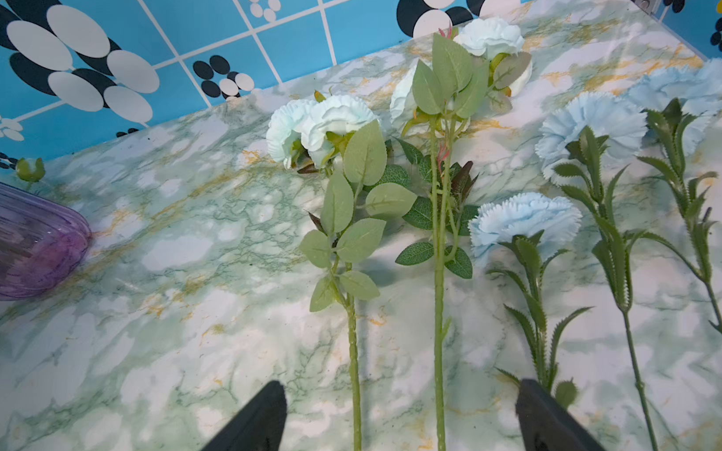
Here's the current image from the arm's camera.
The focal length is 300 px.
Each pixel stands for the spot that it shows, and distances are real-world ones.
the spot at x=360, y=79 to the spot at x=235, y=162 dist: 19 cm
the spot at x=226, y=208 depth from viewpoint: 35 cm
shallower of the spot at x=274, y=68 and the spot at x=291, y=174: The spot at x=291, y=174
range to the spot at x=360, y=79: 41 cm
